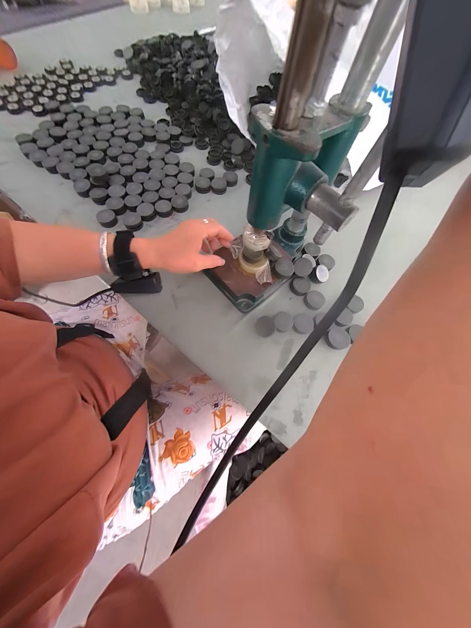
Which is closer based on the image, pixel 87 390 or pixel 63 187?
pixel 87 390

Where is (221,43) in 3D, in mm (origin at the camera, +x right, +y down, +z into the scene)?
(-31, -602, 449)

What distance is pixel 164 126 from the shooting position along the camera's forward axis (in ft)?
1.668

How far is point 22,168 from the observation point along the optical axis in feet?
1.414

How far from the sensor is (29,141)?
437 millimetres

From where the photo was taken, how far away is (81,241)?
25.4cm

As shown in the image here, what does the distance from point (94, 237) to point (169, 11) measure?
1209 mm

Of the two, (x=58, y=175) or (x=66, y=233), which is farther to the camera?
(x=58, y=175)

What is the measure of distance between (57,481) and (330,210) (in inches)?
12.52

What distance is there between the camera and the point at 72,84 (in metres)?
0.537

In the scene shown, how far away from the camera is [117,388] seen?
11.31 inches

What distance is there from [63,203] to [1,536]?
500 mm

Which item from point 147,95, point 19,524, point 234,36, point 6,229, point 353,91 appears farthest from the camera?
point 147,95

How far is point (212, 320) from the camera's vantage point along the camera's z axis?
0.340 metres

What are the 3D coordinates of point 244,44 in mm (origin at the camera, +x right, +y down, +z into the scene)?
(17, -540, 405)

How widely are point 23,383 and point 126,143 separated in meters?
0.551

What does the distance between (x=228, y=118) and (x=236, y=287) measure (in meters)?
0.477

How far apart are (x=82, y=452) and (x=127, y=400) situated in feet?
0.416

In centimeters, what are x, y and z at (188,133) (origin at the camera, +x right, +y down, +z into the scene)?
(-11.7, -45.3, 50.6)

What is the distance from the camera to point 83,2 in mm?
711

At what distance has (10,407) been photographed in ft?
0.481

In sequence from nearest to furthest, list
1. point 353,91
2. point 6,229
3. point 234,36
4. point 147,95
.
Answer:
point 353,91
point 6,229
point 234,36
point 147,95

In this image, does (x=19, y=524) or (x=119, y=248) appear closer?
(x=19, y=524)
